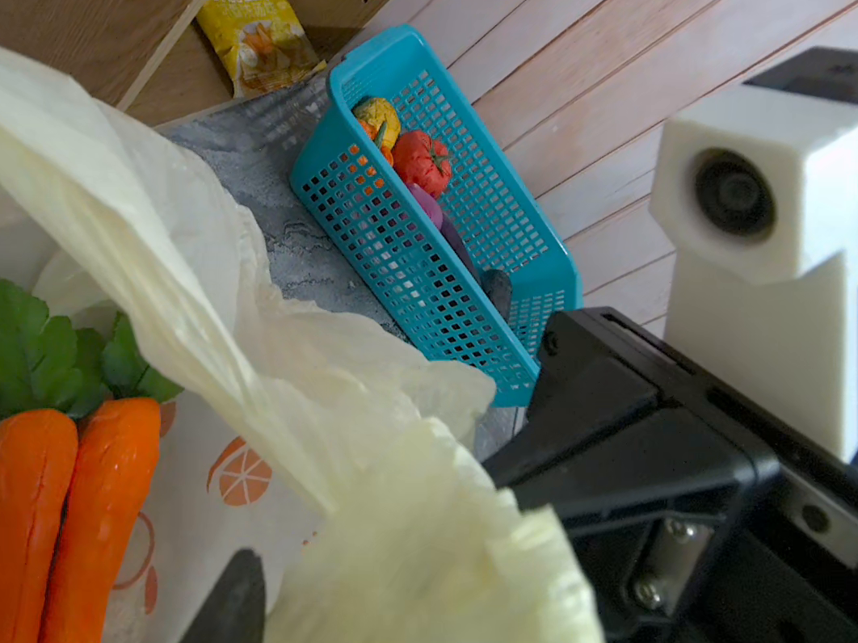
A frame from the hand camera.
To centre the carrot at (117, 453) in the photo, should the carrot be slid right or left, as seen from the camera?
Answer: Right.
Which vertical rule-of-thirds line is the carrot farther from: left or right?
Answer: Right.
